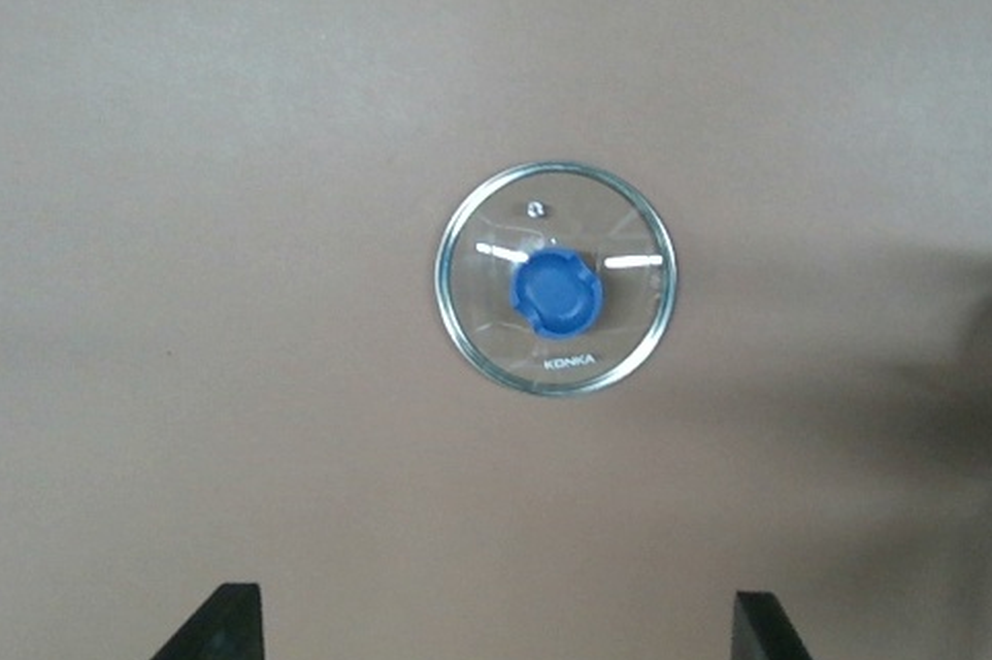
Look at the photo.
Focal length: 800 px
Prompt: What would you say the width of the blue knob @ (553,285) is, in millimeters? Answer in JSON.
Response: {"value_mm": 61}

